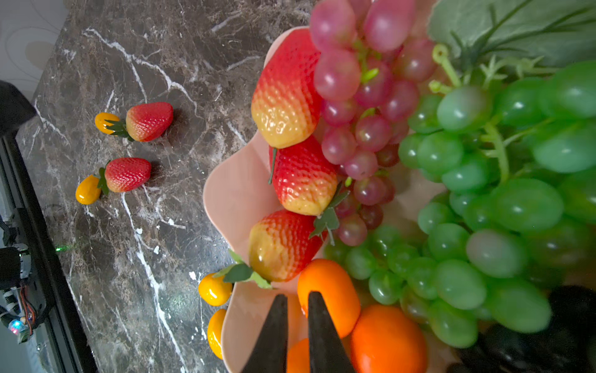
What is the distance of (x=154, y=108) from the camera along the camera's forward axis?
238 millimetres

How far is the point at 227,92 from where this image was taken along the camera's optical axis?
22.6 centimetres

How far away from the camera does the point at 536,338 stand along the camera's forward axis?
0.09 meters

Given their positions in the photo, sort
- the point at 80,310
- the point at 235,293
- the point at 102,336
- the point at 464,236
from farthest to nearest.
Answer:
the point at 80,310
the point at 102,336
the point at 235,293
the point at 464,236

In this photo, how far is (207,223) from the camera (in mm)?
225

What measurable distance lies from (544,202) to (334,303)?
0.315 ft

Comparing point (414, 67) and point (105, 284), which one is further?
point (105, 284)

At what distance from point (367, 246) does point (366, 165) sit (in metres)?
0.06

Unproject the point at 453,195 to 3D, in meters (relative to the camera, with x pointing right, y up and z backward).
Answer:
(0.086, -0.006, -0.115)

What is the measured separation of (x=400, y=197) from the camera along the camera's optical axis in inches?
5.90

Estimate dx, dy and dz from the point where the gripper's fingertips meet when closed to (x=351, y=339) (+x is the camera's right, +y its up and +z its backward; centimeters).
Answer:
(3.2, -3.2, -2.4)

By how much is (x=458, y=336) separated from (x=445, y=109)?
3.63 inches

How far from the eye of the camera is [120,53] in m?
0.30

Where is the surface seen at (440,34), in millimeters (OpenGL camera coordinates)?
(62, 60, -90)

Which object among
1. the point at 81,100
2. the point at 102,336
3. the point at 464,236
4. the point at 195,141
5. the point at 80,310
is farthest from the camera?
the point at 81,100

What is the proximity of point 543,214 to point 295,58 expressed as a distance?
11.6cm

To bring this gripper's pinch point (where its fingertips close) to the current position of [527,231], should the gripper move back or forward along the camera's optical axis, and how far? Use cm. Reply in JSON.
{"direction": "back", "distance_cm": 1.9}

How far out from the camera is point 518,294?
0.08 m

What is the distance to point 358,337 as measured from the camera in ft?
0.38

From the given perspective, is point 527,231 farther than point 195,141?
No

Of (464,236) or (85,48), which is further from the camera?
(85,48)

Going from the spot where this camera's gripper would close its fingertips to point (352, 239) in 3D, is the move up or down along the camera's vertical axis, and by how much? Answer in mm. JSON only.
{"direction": "up", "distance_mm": 18}

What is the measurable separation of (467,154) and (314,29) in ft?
0.28

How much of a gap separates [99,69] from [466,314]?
1.631 feet

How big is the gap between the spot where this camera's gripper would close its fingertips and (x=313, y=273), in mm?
34

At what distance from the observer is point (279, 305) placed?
8.3 centimetres

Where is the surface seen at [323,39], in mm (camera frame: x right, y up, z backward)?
(10, 52, -82)
